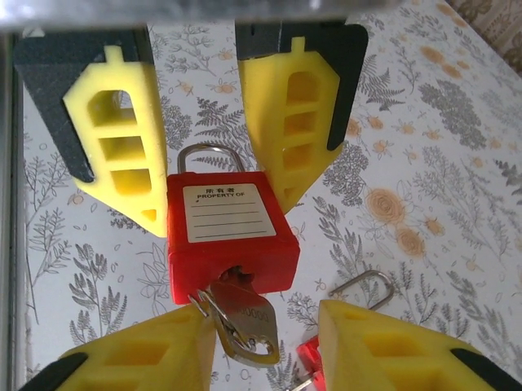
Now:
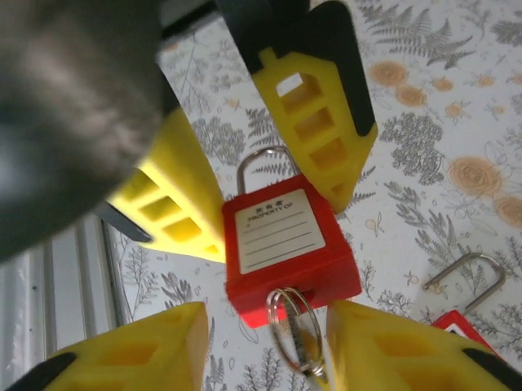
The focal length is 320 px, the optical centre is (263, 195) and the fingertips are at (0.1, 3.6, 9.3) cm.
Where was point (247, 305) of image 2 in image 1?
[189, 272]
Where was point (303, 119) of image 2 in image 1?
[294, 114]
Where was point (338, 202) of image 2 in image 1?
[286, 203]
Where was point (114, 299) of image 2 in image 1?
[11, 264]
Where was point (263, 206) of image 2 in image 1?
[214, 188]
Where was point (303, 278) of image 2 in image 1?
[250, 259]
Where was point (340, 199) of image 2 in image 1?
[288, 201]
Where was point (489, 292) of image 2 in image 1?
[379, 304]
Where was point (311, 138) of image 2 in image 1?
[291, 135]
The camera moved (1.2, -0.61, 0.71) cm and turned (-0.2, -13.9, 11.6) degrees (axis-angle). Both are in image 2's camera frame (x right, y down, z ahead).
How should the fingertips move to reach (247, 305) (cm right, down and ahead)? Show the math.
Match in image 1: (189, 272)
Lens distortion: small
With the camera's turn undone = (189, 272) rotated by (0.2, 13.9, -11.6) degrees = (284, 275)
Parallax in x = 284 - 247 = 37 px
Pixels from centre = 284 - 263 = 21 px
Depth = (focal length * move right - pixels from centre * move ahead) / parallax = (320 * 1.2 - 21 * 0.71) / 37 = (384 - 14.91) / 37 = 369.09 / 37 = 10.0 cm
Right of the camera = (x - centre x) * depth / focal length = (247 - 263) * 10.0 / 320 = -0.5 cm
Down from the camera = (y - centre y) * depth / focal length = (305 - 195) * 10.0 / 320 = 3.4 cm
Offset = (right, down, depth) - fingertips = (-0.5, 3.4, 10.0) - (0.1, 3.6, 9.3) = (-0.6, -0.2, 0.7) cm
If I closed now, would that point be between the fingertips? maybe
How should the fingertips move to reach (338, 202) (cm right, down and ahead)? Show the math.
Match in image 1: (286, 203)
Lens distortion: small
With the camera's turn undone = (286, 203) rotated by (0.2, 13.9, -11.6) degrees = (368, 189)
Parallax in x = 368 - 338 = 30 px
Pixels from centre = 368 - 263 = 105 px
Depth = (focal length * move right - pixels from centre * move ahead) / parallax = (320 * 1.2 - 105 * 0.71) / 30 = (384 - 74.55) / 30 = 309.45 / 30 = 10.3 cm
Right of the camera = (x - centre x) * depth / focal length = (338 - 263) * 10.3 / 320 = 2.4 cm
Down from the camera = (y - centre y) * depth / focal length = (202 - 195) * 10.3 / 320 = 0.2 cm
Offset = (right, down, depth) - fingertips = (2.4, 0.2, 10.3) - (0.1, 3.6, 9.3) = (2.3, -3.4, 1.0) cm
If I closed now, would that point be between the fingertips? no
